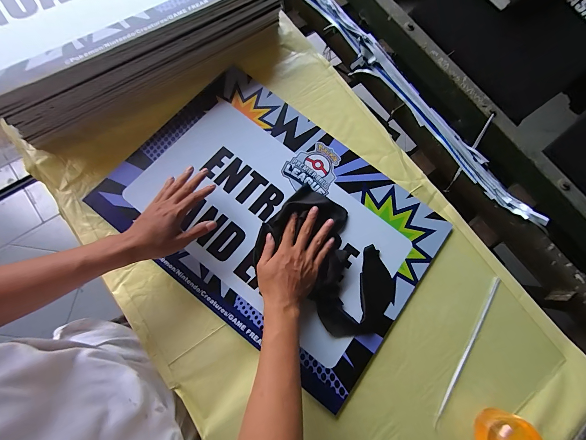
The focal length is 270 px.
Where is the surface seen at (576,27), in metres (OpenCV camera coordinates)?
(0.789, -0.536, 0.744)

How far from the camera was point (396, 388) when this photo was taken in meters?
0.478

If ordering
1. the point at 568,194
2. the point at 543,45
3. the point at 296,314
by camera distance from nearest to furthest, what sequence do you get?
the point at 296,314 → the point at 568,194 → the point at 543,45

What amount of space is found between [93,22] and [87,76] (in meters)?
0.091

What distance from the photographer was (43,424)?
22.4cm

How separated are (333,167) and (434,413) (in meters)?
0.479

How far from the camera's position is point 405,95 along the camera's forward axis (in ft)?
1.914

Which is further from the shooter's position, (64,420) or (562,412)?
(562,412)

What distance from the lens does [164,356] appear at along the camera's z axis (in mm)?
464

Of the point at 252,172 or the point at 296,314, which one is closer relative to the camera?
the point at 296,314

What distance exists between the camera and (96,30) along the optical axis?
1.534 feet

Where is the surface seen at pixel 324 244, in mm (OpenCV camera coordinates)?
(59, 45, 503)

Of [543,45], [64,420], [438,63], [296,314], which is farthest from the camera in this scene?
[543,45]

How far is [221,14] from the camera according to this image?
0.534m

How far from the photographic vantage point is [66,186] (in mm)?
523

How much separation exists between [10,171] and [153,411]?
1696 mm

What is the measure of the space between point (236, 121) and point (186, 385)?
1.640 ft

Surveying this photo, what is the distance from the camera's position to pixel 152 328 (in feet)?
1.554

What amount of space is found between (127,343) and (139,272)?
5.66 inches

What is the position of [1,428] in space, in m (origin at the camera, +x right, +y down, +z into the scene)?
(-0.200, 0.143, 0.192)

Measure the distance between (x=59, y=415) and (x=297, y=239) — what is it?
353 millimetres

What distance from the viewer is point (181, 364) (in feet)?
1.522

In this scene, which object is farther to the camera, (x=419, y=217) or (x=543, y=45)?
(x=543, y=45)
